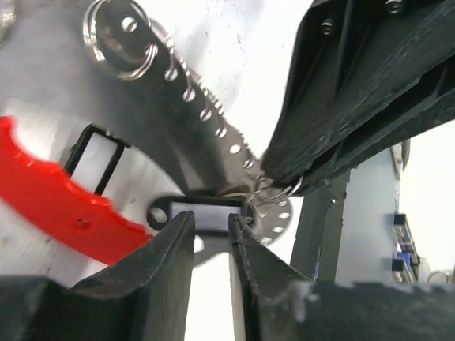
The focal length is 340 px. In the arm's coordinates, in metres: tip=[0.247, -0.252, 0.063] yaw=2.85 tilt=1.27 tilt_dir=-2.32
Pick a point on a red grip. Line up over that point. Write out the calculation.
Red grip: at (74, 215)
Spot straight below the gripper: (210, 219)
Gap right in the image ≈ -0.040 m
Gap up in the image ≈ 0.001 m
Image right, in the arm's axes = (cos(yaw), sin(yaw)) = (cos(2.85), sin(2.85)) = (-0.958, 0.287)
Image up, in the arm's axes = (-sin(yaw), cos(yaw)) = (-0.287, -0.958)
Move = gap right × image right + gap up × image up = -0.040 × (-0.958, 0.287) + 0.001 × (-0.287, -0.958) = (0.038, -0.012) m
Target = tip + move = (0.247, -0.252) + (0.038, -0.012) = (0.285, -0.264) m
Length of the move = √(0.038² + (-0.012)²) = 0.040 m
Lined up to begin with (within 0.02 m)? 0.040 ≥ 0.02, so no
